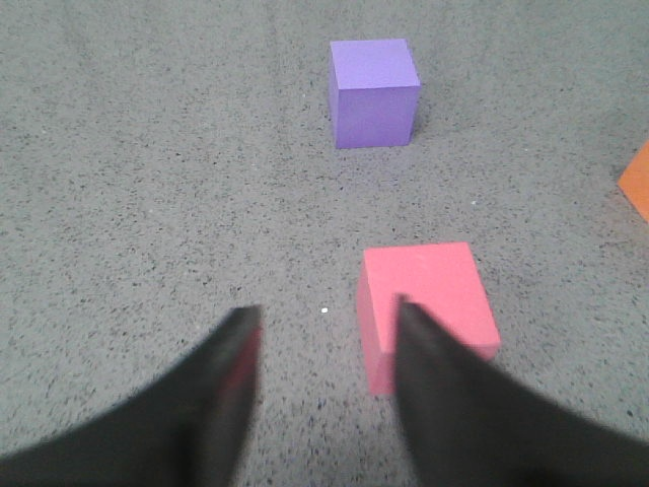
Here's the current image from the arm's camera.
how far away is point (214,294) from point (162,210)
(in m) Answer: about 0.085 m
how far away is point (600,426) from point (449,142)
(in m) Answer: about 0.366 m
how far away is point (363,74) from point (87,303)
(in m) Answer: about 0.248 m
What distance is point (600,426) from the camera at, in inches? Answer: about 2.7 in
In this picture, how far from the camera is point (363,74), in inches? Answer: about 14.7 in
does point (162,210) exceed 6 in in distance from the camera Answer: yes
